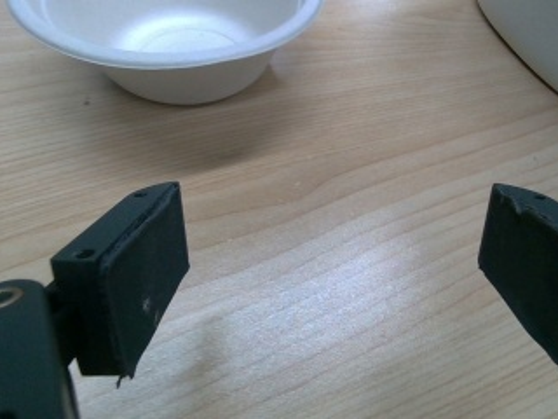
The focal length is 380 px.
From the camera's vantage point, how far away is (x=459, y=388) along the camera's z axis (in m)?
0.122

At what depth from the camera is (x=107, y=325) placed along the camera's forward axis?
0.070 meters

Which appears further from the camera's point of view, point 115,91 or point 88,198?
point 115,91

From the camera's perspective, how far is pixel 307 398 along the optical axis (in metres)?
0.120

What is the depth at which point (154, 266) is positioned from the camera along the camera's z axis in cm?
8.5

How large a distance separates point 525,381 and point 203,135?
0.163 m

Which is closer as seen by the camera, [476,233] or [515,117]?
[476,233]

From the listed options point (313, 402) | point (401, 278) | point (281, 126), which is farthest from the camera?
point (281, 126)

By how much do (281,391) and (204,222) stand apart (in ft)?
0.229

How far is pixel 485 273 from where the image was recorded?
0.323ft

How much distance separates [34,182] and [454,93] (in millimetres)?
210

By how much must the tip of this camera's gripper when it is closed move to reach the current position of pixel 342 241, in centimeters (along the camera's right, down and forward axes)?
(0.7, 1.1, 4.1)

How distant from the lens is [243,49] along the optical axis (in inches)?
5.65

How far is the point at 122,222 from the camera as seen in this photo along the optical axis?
0.080 m

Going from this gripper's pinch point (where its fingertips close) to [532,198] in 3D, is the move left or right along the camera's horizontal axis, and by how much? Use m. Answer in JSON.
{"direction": "right", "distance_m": 0.042}

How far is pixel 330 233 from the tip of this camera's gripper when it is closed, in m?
0.044

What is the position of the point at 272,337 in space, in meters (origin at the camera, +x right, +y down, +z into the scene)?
(-0.002, 0.044, 0.130)

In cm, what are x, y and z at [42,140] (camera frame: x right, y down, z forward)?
(-10.4, -3.1, 17.6)

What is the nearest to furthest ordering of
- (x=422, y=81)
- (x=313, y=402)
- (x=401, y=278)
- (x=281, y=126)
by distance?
(x=313, y=402) < (x=401, y=278) < (x=281, y=126) < (x=422, y=81)

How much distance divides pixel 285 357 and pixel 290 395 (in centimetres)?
1.2

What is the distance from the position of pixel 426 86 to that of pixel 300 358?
0.534 feet

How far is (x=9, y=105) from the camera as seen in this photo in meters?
0.187

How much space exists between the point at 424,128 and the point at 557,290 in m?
0.131

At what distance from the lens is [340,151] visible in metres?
0.178

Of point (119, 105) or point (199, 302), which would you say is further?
point (119, 105)

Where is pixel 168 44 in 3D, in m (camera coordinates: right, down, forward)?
(-0.061, -0.091, 0.215)

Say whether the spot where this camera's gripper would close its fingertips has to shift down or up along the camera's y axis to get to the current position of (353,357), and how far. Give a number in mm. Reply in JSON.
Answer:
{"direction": "down", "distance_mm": 48}
